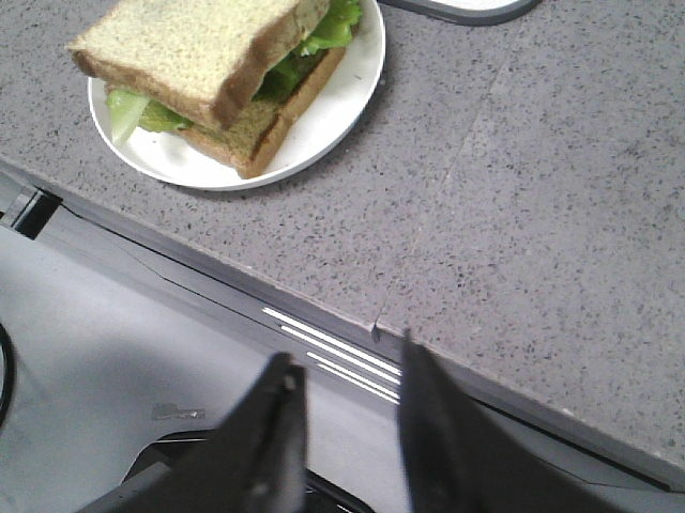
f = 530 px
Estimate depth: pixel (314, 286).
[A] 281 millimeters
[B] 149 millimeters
[A]
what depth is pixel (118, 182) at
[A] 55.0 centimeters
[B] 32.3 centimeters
[B]
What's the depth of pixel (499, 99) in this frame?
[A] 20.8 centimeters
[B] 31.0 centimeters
[B]
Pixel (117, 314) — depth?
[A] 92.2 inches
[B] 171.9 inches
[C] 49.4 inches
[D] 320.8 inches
[C]
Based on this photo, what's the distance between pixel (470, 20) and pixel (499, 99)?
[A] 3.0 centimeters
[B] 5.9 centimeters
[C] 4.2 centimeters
[B]
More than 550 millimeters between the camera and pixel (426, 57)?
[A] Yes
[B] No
[B]
